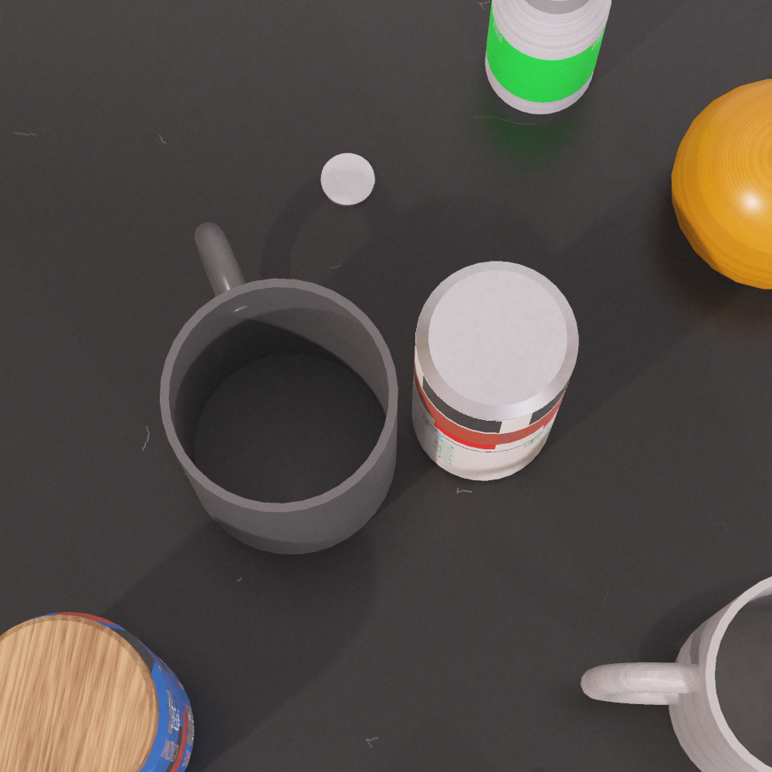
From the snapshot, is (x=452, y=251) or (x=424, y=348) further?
(x=452, y=251)

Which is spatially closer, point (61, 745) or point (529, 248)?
point (61, 745)

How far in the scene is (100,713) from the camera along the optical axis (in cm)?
75.4

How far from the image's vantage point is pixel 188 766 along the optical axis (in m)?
0.876

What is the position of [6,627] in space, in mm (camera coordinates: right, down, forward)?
(-141, 90, 886)

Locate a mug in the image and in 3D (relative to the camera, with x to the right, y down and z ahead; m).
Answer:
[280,408], at (-0.040, 0.008, 0.898)

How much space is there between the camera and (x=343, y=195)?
916 mm

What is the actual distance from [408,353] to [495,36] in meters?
0.124

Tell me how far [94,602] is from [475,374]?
201 millimetres

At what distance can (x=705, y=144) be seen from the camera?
86.1cm

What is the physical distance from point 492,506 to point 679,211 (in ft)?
0.427

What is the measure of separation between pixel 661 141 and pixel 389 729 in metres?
0.249

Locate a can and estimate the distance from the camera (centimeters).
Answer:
(491, 368), 76.8 centimeters

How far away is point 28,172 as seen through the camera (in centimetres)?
92.0

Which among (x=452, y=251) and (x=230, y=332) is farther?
(x=452, y=251)

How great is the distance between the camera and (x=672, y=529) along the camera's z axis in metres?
0.893

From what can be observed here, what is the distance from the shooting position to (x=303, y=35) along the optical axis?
36.65 inches

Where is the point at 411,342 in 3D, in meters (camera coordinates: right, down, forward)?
(0.010, -0.017, 0.907)

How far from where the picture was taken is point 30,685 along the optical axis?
756 mm
